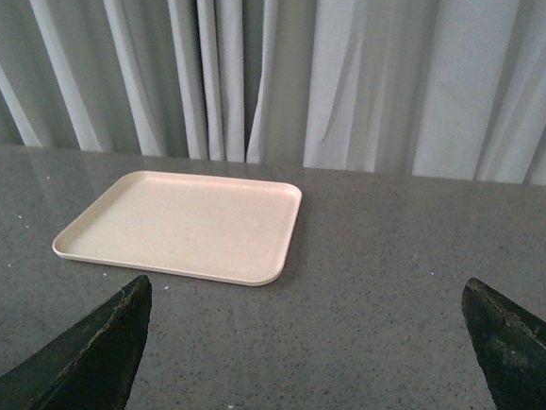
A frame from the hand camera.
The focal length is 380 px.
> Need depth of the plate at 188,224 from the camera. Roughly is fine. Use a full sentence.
The plate at 188,224 appears at a camera distance of 54 cm.
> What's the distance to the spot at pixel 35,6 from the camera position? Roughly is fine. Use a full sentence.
From the viewpoint of this photo, the spot at pixel 35,6 is 60 cm away.
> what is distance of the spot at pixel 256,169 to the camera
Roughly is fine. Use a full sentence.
In this image, the depth of the spot at pixel 256,169 is roughly 69 cm.
